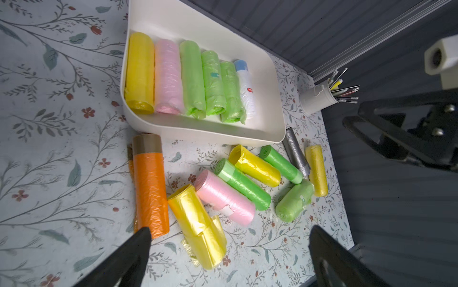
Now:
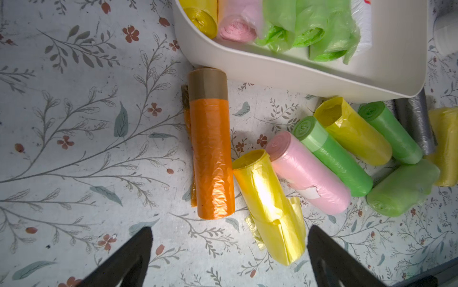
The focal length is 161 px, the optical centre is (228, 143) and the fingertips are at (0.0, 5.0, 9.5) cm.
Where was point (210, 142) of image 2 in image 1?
[148, 182]
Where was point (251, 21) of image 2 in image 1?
[175, 106]
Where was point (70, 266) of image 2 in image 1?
out of view
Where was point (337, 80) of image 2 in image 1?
[229, 137]
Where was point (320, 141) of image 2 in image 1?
[230, 174]
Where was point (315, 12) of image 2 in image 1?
[216, 99]
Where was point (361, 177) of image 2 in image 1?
[262, 195]
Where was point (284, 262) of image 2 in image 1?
[209, 266]
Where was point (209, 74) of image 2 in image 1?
[147, 137]
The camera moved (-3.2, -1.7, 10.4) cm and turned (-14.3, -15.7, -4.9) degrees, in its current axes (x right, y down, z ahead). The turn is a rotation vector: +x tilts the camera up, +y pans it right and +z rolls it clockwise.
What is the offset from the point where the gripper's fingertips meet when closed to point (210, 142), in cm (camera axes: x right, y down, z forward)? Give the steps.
Match in image 1: (148, 182)
Lens distortion: small
Without the rotation = (148, 182) rotated by (14.3, 15.7, 4.9) degrees = (198, 135)
Parallax in x = 198 - 210 = -12 px
Pixels from centre = 198 - 228 = -30 px
Depth = (focal length · move right - pixels from centre · move ahead) / parallax = (161 · (-3.2) - (-30) · 10.4) / (-12) = (-515.2 - (-312)) / (-12) = -203.2 / (-12) = 16.9 cm
Right of the camera = (x - centre x) · depth / focal length = (210 - 228) · 16.9 / 161 = -1.9 cm
Down from the camera = (y - centre y) · depth / focal length = (142 - 143) · 16.9 / 161 = -0.1 cm
Offset = (right, down, depth) - fingertips = (-1.9, -0.1, 16.9) - (0.0, 5.0, 9.5) = (-1.9, -5.1, 7.4) cm
Would closing now pinch that exact spot? no
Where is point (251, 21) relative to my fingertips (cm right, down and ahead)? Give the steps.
Match in image 1: (175, 106)
Lens distortion: small, but non-square pixels can throw off triangulation
Depth ≈ 16.9 cm
Right of the camera ≈ 2.4 cm
Down from the camera ≈ -12.0 cm
Offset = (right, down, depth) - fingertips = (2.4, -12.0, 16.9) - (0.0, 5.0, 9.5) = (2.4, -17.0, 7.4) cm
Would closing now pinch that exact spot? no
